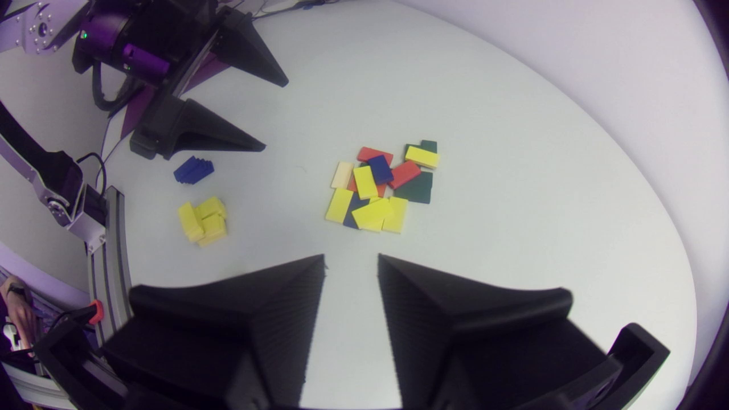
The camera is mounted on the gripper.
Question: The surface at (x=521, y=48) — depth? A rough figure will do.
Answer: 459 mm

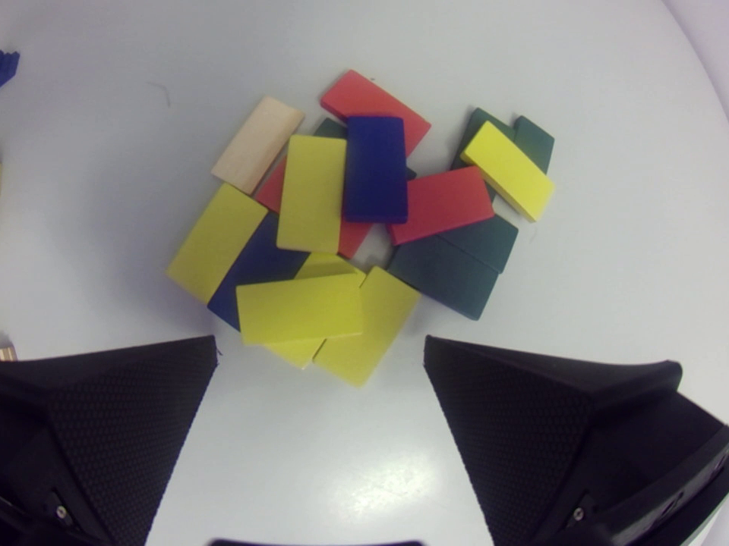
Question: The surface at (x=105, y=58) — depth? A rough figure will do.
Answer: 116 mm

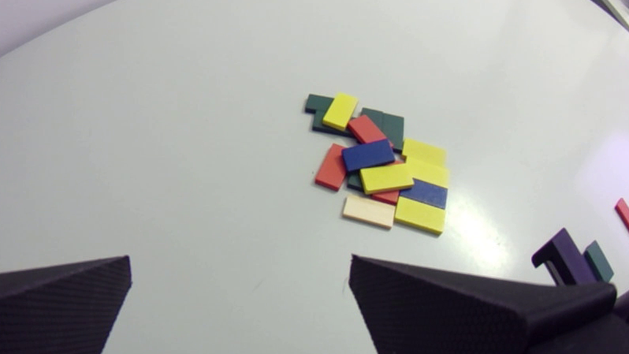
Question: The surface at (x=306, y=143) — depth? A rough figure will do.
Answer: 316 mm

